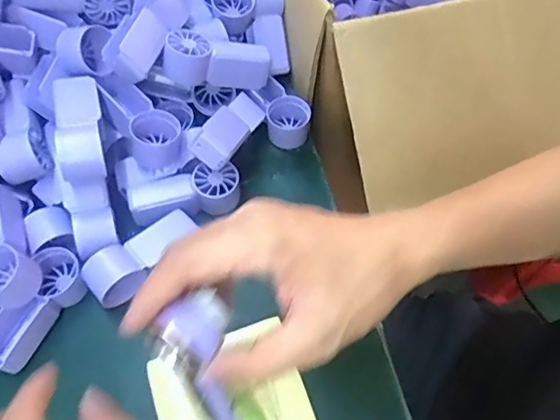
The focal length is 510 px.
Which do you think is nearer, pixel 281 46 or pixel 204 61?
pixel 204 61

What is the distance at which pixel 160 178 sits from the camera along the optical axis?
434mm

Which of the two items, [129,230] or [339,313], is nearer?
[339,313]

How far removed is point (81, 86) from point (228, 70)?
0.397 feet

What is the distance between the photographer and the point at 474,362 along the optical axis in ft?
1.469

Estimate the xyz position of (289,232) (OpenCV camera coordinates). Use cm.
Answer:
(0.5, 1.1, 25.1)

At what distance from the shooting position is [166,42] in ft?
1.395

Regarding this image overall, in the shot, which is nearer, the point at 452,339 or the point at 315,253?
the point at 315,253

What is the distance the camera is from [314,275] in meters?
0.246

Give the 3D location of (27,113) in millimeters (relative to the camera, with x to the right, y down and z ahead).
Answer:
(-208, -80, 429)

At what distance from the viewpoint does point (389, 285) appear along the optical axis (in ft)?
0.853

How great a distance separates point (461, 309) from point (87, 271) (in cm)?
33.0

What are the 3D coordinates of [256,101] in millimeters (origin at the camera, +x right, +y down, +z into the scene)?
(-22, -100, 470)

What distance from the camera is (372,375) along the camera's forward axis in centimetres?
38.8

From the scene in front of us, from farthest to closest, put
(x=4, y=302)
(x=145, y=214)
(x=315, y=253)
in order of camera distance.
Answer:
(x=145, y=214), (x=4, y=302), (x=315, y=253)

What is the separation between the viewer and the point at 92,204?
0.407m

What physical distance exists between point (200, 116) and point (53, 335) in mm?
225

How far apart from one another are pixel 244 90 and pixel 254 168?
0.236ft

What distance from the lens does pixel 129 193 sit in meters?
0.427

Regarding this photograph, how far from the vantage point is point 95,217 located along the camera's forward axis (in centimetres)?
40.7

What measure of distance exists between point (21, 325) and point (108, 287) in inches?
2.59

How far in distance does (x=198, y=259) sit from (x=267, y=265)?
0.034 metres

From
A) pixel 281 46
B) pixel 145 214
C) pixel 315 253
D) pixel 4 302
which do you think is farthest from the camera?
pixel 281 46
